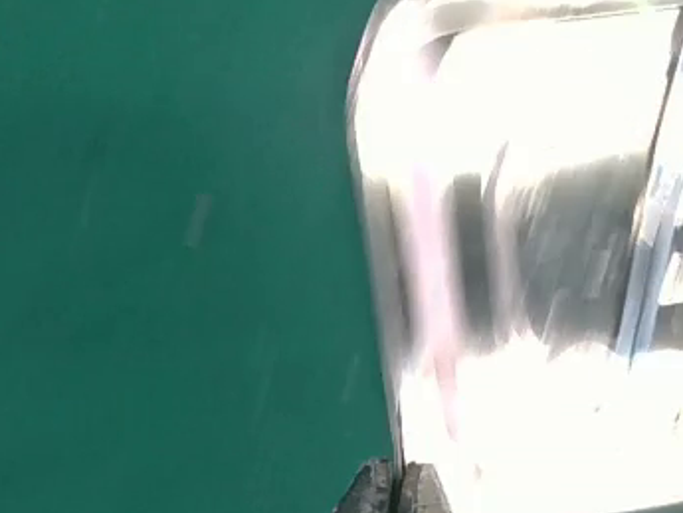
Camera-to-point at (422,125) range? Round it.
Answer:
22 cm
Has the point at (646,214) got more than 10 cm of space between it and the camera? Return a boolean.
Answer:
true
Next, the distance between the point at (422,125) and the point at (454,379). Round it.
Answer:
8 cm
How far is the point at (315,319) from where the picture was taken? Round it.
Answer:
23 cm
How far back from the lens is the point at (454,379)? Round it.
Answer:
23 cm
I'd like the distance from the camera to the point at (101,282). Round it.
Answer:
23 cm
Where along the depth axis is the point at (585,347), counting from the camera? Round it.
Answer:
23 cm
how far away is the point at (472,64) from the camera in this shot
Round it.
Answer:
22 cm
